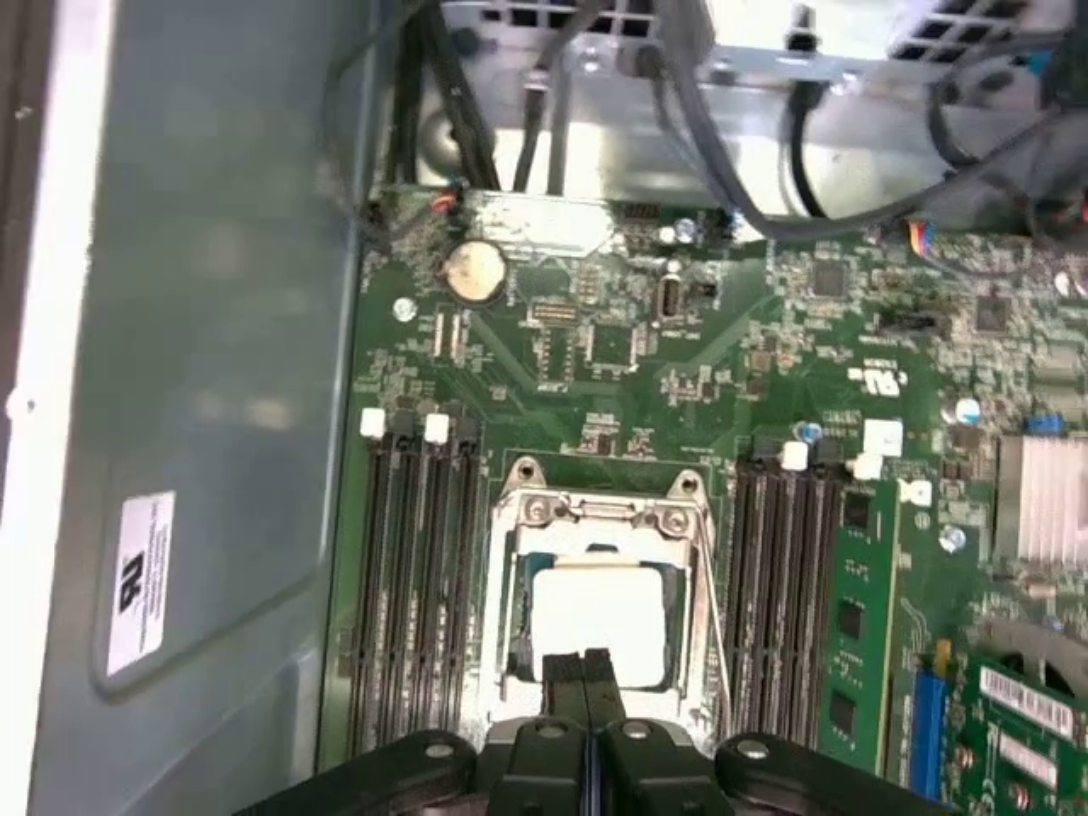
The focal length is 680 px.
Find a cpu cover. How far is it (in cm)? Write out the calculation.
Position in the image: (597, 505)
Endpoints: (480, 589), (717, 609)
Apparent size = sqrt((717 - 480)^2 + (609 - 589)^2) = 238 px
Actual size: about 8.0 cm
Depth = focal length * actual size / apparent size = 680 * 8.0 / 238 = 22.9 cm
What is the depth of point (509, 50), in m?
0.253
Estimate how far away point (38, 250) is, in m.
0.082
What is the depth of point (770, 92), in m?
0.250
